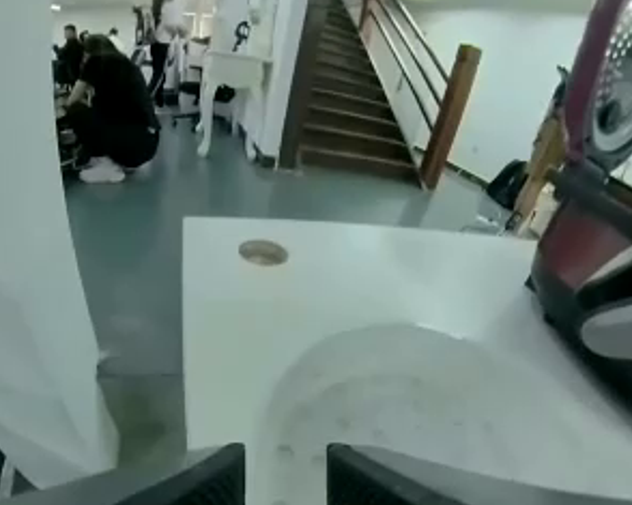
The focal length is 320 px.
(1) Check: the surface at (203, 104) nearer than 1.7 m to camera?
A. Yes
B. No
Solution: B. No
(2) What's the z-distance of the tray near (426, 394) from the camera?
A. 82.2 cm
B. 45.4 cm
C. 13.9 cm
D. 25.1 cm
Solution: D. 25.1 cm
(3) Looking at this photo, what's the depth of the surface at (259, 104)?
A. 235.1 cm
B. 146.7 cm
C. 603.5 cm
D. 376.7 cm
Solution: A. 235.1 cm
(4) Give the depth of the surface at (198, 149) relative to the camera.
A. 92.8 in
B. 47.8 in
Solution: A. 92.8 in
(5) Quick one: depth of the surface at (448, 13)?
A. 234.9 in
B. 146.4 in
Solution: B. 146.4 in
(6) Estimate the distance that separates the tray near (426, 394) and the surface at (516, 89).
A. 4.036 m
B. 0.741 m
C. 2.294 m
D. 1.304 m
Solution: A. 4.036 m
